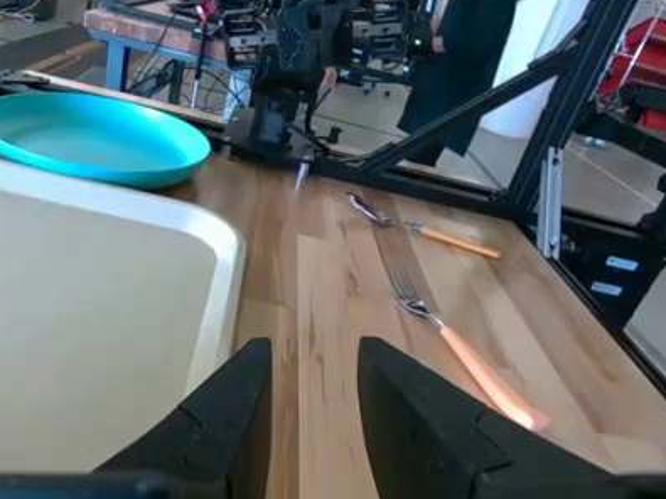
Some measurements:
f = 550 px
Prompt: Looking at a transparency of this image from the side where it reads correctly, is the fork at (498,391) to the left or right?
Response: Right

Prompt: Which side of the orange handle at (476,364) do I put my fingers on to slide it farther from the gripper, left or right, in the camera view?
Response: Left

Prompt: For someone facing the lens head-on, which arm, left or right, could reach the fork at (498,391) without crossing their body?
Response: Left

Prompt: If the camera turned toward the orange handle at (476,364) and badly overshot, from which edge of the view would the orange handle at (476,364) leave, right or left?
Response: Left

